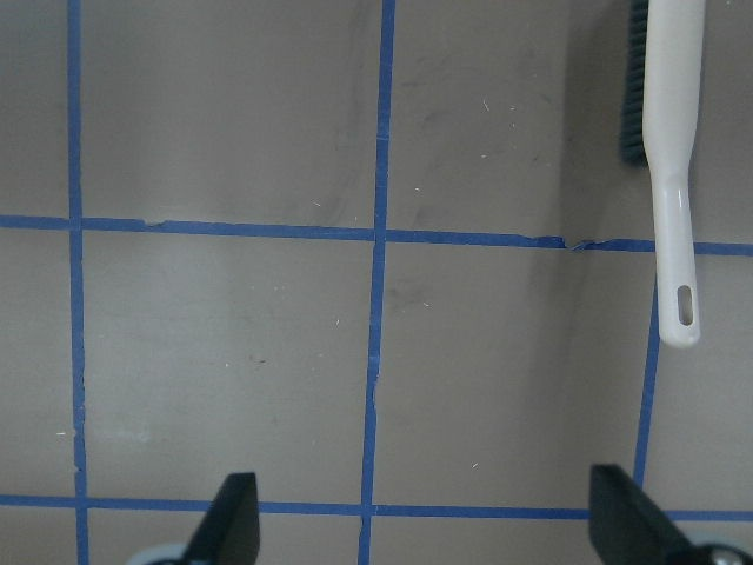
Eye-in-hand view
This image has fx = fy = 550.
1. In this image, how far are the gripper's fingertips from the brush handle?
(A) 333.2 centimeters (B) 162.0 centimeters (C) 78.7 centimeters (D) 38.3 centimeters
D
